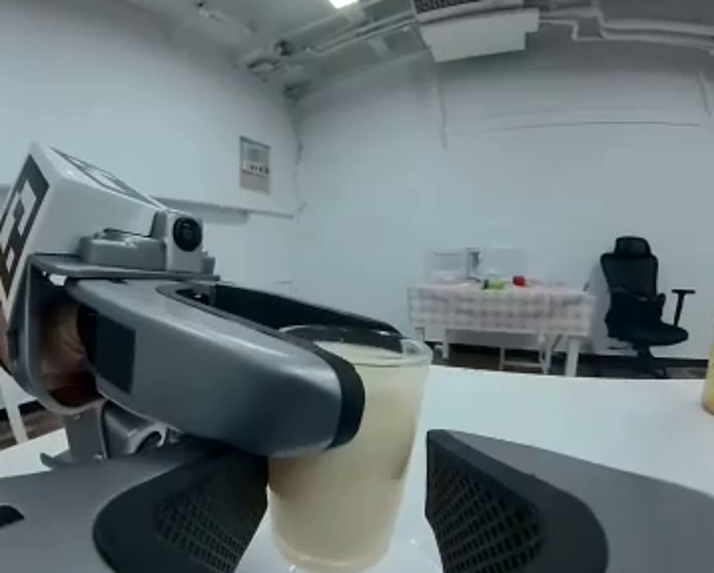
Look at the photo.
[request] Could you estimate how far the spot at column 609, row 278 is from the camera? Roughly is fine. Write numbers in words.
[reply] two hundred nine centimetres
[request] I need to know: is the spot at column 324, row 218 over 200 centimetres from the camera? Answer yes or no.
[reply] yes
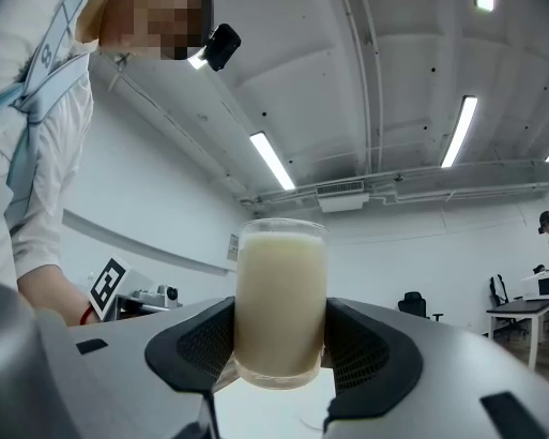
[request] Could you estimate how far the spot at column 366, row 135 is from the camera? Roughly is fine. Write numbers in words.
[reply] two hundred twenty-one centimetres
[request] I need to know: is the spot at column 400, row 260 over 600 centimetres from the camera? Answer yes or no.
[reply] no
